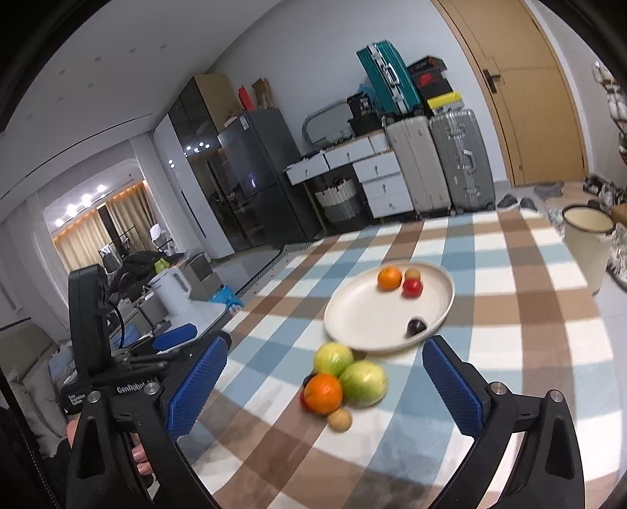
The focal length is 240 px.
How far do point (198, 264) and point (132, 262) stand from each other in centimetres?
61.9

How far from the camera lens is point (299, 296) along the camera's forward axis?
1.679 feet

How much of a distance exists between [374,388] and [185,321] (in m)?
1.000

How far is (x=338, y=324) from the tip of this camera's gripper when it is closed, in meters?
0.238

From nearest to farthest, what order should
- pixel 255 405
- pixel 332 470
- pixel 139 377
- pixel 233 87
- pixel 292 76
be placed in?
pixel 139 377 → pixel 332 470 → pixel 255 405 → pixel 292 76 → pixel 233 87

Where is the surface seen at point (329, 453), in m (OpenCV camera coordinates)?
(0.005, 0.185, 0.193)

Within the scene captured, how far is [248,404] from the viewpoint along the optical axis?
0.293 m

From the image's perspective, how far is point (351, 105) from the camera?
151.0cm

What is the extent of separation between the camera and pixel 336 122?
1.976 metres

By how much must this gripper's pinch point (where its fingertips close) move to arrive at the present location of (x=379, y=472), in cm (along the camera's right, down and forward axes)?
(4.8, 14.6, 2.7)

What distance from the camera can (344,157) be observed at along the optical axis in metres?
1.729

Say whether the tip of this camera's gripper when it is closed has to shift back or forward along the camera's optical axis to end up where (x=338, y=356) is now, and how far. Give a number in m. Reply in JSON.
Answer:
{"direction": "forward", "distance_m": 0.132}

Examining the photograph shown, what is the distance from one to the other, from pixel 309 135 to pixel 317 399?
248.6 cm

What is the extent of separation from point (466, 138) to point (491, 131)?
2.028 ft

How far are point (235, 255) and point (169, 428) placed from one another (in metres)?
3.416

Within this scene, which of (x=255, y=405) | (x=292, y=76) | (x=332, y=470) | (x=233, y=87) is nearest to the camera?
(x=332, y=470)

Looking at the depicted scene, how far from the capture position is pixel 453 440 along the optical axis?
15.3 cm

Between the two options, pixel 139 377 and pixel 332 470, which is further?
pixel 332 470

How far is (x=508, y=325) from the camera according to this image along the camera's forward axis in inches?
8.93

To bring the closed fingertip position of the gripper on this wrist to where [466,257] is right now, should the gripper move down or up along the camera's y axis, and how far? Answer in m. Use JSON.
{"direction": "up", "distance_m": 0.061}

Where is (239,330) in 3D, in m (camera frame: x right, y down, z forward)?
(-0.185, 0.128, 0.489)

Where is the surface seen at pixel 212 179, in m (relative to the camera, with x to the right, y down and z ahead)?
(-1.373, -1.127, 2.578)

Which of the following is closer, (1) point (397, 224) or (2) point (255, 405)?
(2) point (255, 405)

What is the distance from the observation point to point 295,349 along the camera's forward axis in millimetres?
366

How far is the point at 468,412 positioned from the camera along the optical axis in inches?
2.43

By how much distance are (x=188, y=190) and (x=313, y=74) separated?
2.252 metres

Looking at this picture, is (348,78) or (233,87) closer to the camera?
(348,78)
